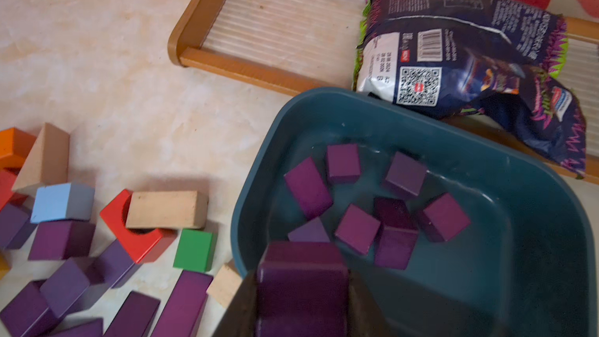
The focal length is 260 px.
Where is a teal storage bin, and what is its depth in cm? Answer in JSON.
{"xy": [489, 304], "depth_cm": 22.6}
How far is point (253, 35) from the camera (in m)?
0.34
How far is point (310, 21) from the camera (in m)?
0.35
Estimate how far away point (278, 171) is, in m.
0.26
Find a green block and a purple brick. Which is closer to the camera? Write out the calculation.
Green block: at (193, 258), depth ~ 23.2 cm
Purple brick: at (175, 332), depth ~ 21.0 cm
Comparison: 21.0 < 23.2
Answer: purple brick
